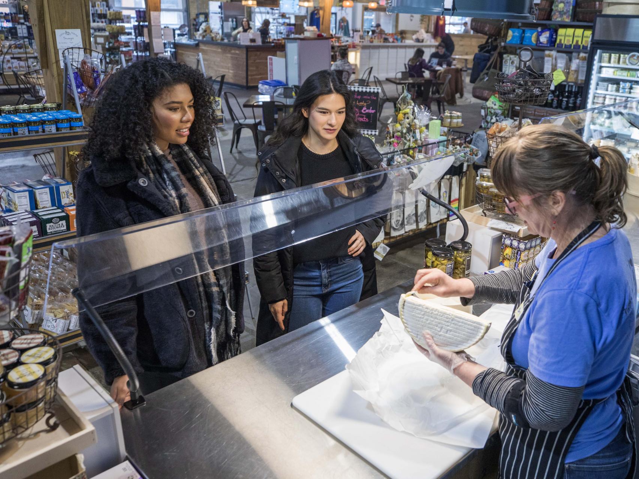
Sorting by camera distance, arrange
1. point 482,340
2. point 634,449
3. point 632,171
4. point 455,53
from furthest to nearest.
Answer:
point 455,53
point 632,171
point 482,340
point 634,449

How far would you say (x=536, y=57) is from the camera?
7.60 m

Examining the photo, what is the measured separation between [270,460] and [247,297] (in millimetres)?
2208

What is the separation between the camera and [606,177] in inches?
44.3

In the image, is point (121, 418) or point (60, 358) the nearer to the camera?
point (60, 358)

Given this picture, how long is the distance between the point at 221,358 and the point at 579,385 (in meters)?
1.32

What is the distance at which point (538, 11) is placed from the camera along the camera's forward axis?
7.03m

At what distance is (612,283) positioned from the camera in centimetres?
108

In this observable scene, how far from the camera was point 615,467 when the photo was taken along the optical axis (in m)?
1.29

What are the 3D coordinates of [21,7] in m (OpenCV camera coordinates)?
(-6.30, -4.92, 11.64)

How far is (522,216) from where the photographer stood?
122 cm

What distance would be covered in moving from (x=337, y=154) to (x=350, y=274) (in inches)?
21.6

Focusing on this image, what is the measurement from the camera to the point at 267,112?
7.32m

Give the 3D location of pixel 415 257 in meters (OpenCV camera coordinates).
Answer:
(0.88, 0.17, 5.06)

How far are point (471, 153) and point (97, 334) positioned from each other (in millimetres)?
3381

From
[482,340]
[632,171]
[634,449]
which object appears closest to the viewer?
[634,449]

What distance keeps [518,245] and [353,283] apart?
736 mm

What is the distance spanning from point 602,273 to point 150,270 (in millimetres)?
1023

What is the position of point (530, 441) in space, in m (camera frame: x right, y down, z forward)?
(0.51, 0.48, 1.31)

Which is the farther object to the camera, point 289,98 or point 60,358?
point 289,98

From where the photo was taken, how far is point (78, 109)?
3.93m

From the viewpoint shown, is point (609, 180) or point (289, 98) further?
point (289, 98)

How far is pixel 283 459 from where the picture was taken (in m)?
1.37
